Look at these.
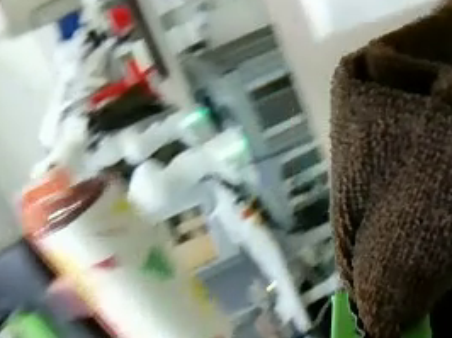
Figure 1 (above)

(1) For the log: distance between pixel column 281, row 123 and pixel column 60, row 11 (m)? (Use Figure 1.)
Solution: 3.92 metres
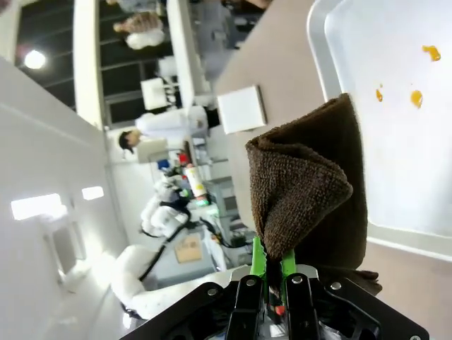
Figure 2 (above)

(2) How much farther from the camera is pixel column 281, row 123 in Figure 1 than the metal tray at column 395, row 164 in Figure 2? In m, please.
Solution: 1.85 metres
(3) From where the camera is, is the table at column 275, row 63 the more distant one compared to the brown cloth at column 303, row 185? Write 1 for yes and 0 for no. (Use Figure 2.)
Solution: 1
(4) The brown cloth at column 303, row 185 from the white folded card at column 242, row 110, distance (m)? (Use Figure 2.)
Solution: 0.55 metres
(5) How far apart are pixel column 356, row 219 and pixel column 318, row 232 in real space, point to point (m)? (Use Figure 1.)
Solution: 2.08 metres
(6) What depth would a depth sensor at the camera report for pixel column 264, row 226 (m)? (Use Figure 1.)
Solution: 2.22 metres
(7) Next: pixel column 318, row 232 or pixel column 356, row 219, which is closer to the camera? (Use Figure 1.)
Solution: pixel column 356, row 219
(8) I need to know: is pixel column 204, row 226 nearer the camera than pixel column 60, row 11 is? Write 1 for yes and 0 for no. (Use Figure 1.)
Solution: 1
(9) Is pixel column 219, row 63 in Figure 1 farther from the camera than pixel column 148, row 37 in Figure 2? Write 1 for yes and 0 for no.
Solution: 0
